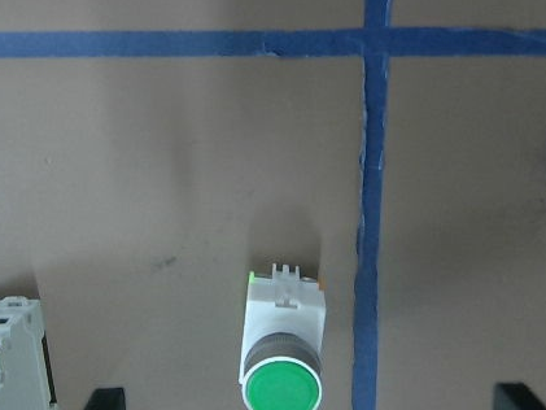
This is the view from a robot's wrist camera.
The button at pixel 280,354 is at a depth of 20.3 cm.
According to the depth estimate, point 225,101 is 23.4 cm from the camera.
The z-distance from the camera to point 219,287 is 26.0 cm.
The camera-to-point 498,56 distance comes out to 22.7 cm.
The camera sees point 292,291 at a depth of 23.5 cm.
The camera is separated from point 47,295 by 26.2 cm.
